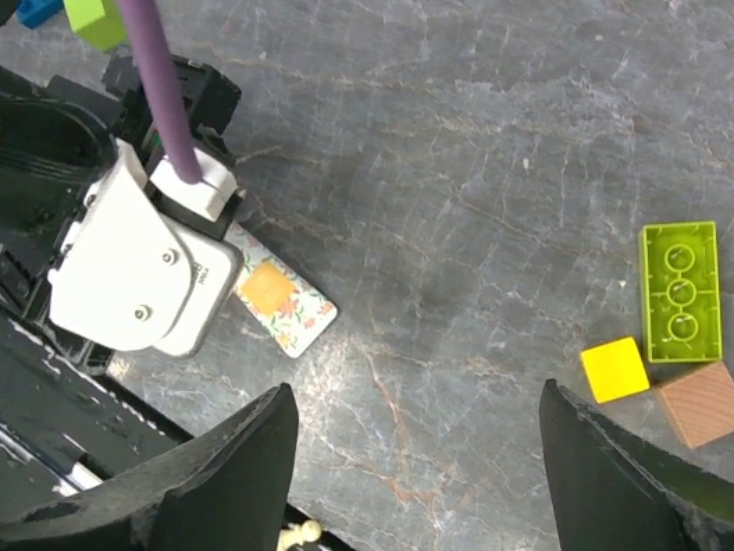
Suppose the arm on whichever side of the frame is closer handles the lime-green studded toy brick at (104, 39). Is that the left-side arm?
yes

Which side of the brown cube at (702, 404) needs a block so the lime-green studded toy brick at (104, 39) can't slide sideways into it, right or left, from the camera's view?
left

